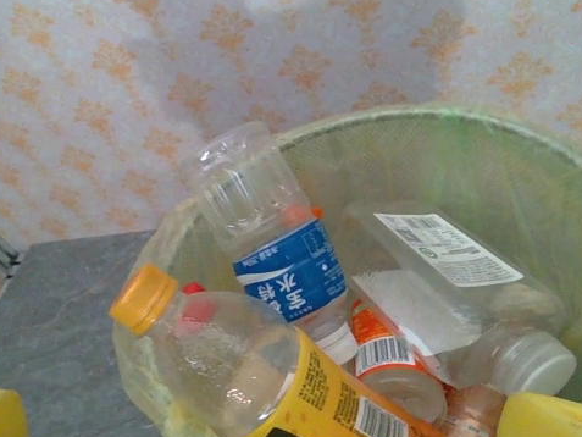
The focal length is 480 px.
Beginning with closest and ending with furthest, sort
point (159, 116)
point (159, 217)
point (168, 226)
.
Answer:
point (168, 226) < point (159, 116) < point (159, 217)

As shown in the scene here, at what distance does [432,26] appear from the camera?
484 millimetres

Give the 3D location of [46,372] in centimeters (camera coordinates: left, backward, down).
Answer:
(33.8, -63.1, 21.4)

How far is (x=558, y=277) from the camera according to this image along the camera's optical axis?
307mm

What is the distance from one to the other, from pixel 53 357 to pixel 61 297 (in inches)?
4.28

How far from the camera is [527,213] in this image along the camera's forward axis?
319mm

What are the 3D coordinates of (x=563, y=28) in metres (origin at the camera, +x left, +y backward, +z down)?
(-0.258, -0.473, -0.180)

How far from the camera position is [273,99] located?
56.5 cm

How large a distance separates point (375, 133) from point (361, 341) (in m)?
0.146

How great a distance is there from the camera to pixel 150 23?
1.671 ft

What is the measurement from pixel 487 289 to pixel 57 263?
718mm

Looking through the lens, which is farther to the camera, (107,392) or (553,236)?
(107,392)

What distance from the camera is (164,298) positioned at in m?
0.209

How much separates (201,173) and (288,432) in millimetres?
151

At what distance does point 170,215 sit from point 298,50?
10.97 inches

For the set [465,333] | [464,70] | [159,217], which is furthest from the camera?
[159,217]

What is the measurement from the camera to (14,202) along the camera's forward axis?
30.01 inches

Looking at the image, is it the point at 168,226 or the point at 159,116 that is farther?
the point at 159,116

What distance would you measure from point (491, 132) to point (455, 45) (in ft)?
0.739

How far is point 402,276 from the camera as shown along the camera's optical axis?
11.57 inches

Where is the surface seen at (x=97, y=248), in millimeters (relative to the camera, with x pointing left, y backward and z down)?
(326, -779, 50)

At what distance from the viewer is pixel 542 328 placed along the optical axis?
26.9 centimetres

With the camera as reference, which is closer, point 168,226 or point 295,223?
point 295,223
